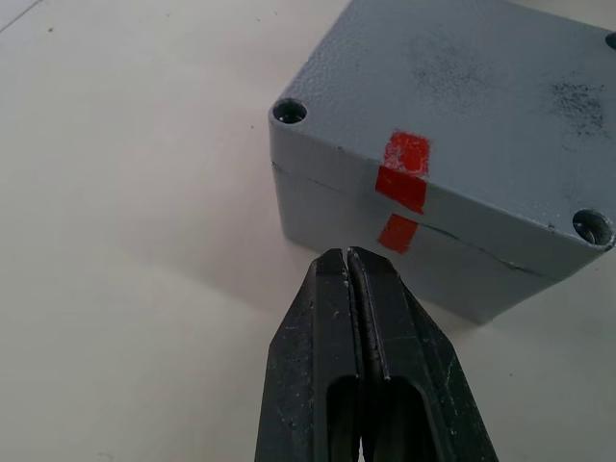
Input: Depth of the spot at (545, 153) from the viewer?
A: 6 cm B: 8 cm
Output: B: 8 cm
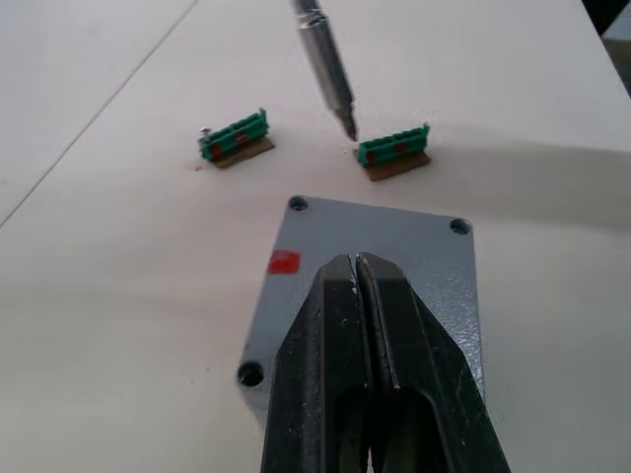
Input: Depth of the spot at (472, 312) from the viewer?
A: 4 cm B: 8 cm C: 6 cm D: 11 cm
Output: D: 11 cm
